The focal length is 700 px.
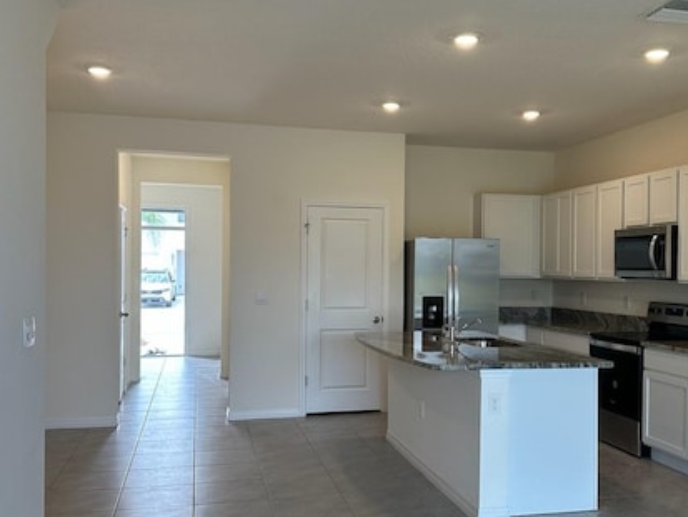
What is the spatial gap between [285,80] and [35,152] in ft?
7.06

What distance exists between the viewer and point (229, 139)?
6429 millimetres

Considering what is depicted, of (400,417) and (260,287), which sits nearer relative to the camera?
(400,417)

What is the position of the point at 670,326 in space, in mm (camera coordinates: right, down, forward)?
(2595, 536, 5383)

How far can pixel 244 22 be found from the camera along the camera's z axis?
3803 millimetres

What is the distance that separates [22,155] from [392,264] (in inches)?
168

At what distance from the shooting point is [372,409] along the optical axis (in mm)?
6756

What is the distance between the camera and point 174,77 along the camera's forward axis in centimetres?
492

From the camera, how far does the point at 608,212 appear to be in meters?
5.97

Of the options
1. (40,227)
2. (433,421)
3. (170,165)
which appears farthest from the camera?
(170,165)

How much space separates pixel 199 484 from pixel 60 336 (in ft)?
7.59

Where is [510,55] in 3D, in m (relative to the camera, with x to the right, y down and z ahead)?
(1.01, -1.22, 4.21)

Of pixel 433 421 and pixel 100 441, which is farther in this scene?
pixel 100 441

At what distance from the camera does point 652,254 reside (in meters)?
5.15

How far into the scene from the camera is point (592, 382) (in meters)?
4.00

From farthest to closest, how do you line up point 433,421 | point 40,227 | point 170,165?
point 170,165, point 433,421, point 40,227

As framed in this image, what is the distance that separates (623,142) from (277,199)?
10.6ft

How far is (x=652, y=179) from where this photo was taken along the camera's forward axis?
5.35 meters

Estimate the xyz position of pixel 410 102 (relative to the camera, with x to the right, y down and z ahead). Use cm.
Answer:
(52, -121, 547)

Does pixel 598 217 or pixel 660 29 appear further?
pixel 598 217

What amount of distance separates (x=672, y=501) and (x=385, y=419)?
2846 millimetres

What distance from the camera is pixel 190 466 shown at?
4972mm

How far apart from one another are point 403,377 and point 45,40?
3.16 metres
